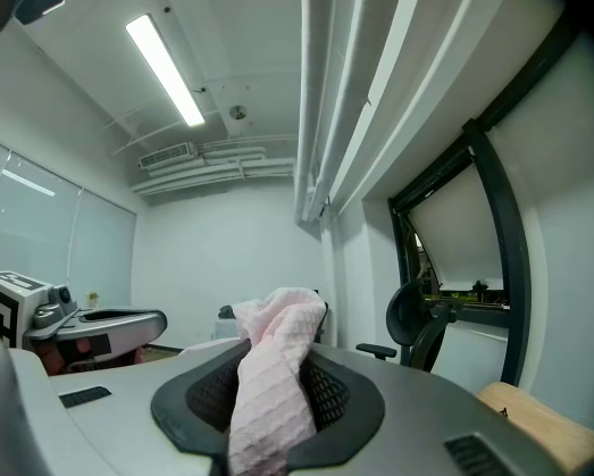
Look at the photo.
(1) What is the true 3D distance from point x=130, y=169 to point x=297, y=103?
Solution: 9.2 feet
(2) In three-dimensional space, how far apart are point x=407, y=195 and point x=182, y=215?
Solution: 9.9 feet
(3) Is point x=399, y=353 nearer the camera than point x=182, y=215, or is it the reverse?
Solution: point x=399, y=353
